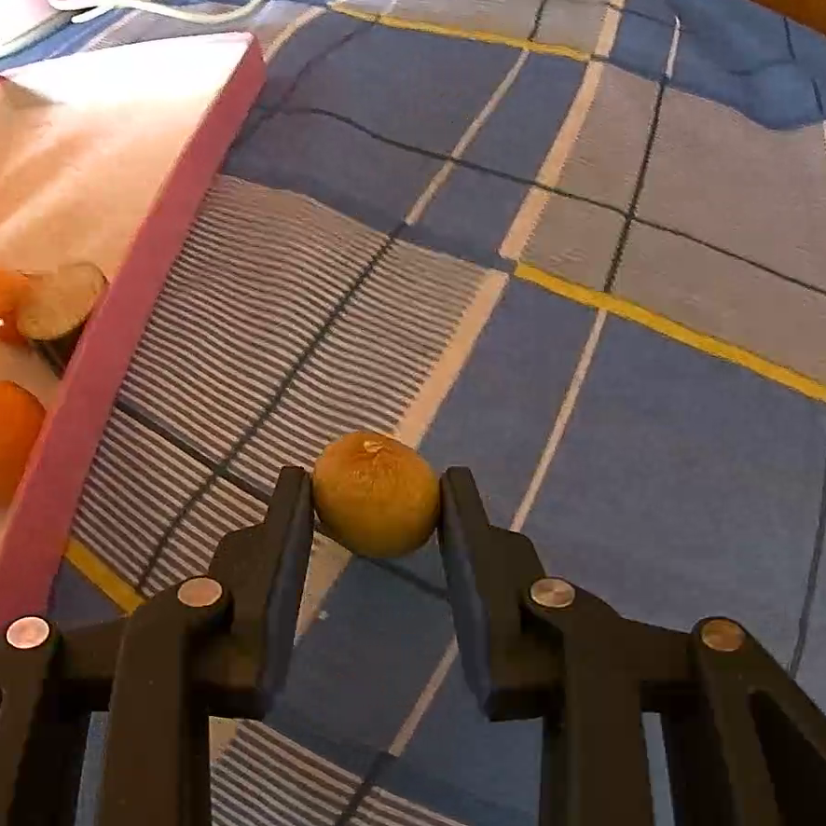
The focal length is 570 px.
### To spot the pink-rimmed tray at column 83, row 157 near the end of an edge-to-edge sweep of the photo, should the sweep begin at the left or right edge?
right

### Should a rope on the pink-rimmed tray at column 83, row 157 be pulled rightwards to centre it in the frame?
yes

